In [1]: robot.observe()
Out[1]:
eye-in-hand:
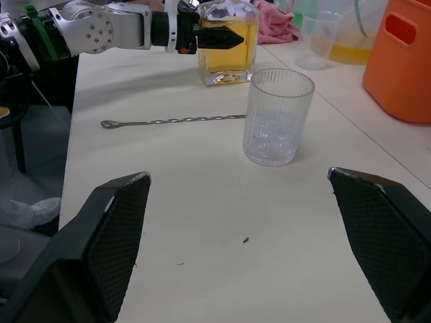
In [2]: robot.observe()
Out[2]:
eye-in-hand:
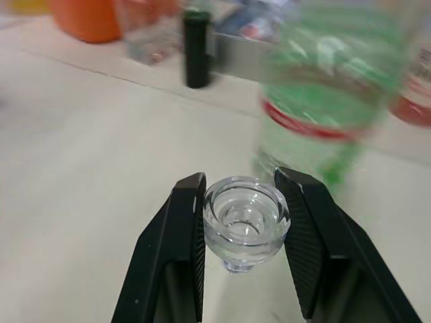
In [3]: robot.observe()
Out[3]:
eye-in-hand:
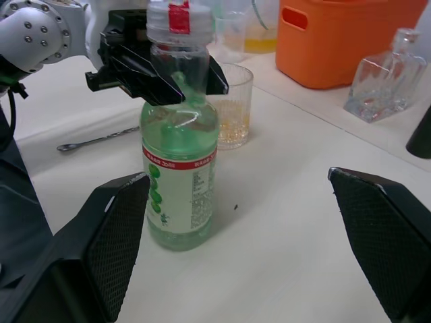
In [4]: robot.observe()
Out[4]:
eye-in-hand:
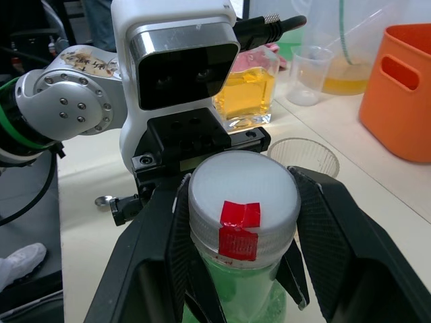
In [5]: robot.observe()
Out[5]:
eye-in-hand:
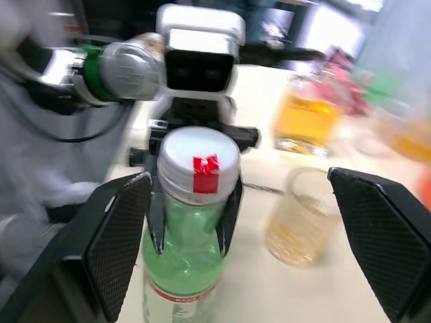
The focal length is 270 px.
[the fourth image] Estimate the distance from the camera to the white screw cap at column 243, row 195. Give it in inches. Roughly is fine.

3 inches

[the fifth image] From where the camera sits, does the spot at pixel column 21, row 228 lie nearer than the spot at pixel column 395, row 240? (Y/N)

N

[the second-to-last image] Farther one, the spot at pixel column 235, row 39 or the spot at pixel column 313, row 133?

the spot at pixel column 313, row 133

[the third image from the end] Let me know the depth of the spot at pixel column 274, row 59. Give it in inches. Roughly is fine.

24 inches

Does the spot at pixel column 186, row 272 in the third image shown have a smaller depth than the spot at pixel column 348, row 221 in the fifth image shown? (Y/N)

N

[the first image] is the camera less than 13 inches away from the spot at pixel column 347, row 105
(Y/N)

N

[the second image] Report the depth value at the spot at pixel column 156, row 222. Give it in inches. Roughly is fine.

3 inches

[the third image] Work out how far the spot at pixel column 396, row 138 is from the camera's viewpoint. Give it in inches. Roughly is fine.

15 inches

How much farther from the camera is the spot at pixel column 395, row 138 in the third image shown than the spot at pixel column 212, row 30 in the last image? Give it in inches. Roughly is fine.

10 inches

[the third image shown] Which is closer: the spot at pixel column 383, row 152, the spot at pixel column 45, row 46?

the spot at pixel column 45, row 46

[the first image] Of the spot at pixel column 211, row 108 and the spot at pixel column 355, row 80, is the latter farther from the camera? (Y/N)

Y

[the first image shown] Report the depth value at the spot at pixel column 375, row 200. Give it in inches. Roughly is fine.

3 inches

